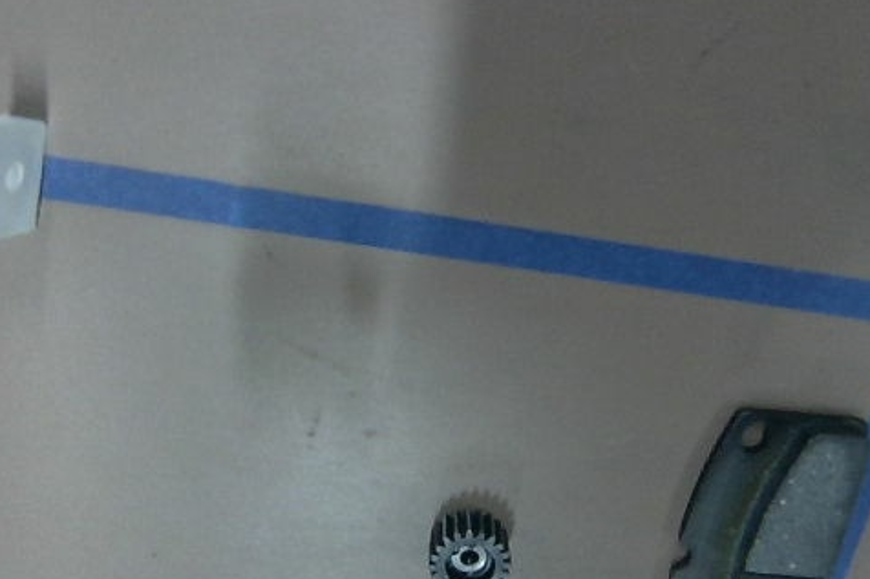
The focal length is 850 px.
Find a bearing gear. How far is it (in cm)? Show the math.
Location: (468, 539)
Edge pixels: (430, 551), (509, 551)
Span in the image = 509 - 430 = 79 px
Real span ≈ 2.1 cm
Distance from the camera = focal length · real span / span in the image = 850 · 2.1 / 79 = 22.6 cm
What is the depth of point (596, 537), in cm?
23.3
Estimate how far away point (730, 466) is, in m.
0.221
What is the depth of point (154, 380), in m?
0.212
